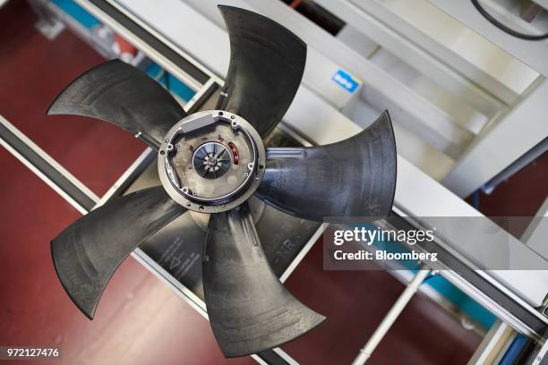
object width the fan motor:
0.6ft
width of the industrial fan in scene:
2.1ft
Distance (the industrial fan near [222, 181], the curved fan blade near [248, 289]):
0.6ft
